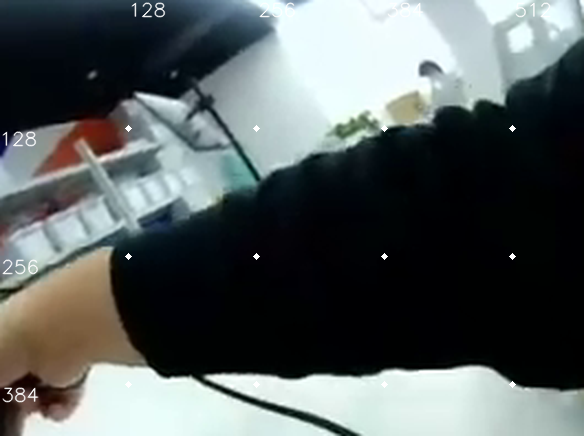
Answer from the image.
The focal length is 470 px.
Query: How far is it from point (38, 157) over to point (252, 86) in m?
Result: 2.73
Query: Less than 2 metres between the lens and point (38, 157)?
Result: no
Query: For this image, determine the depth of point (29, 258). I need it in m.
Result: 2.64
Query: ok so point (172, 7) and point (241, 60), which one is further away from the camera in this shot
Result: point (241, 60)
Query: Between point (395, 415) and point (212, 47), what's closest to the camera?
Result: point (395, 415)
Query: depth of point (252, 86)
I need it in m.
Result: 5.73
